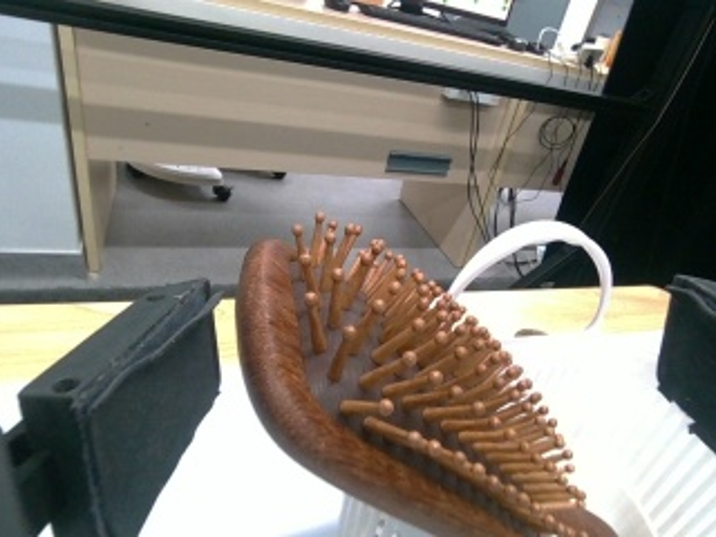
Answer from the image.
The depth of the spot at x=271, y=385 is 3.2 inches.
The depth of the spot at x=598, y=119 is 47.7 inches.
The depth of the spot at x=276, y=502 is 9.5 inches.
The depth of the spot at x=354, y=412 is 3.3 inches.
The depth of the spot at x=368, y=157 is 55.9 inches.
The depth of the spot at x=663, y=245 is 53.4 inches.
